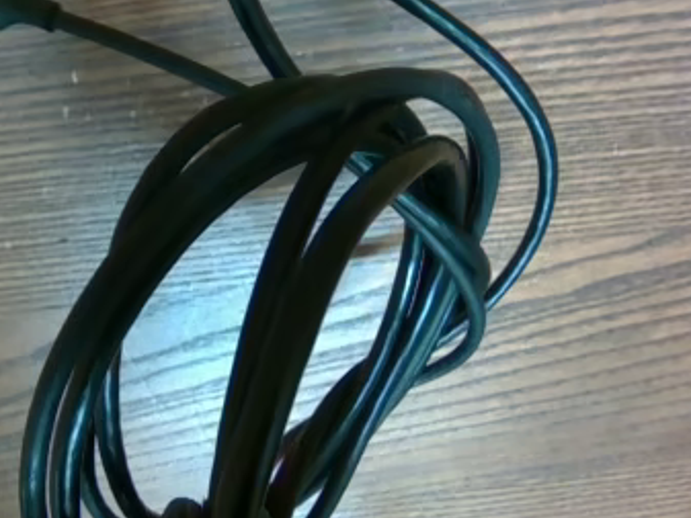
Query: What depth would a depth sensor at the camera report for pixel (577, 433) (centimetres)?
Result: 30 centimetres
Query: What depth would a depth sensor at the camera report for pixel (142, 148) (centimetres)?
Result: 20 centimetres
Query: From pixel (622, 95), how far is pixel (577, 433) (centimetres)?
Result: 14 centimetres
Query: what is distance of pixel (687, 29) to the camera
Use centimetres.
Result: 22 centimetres
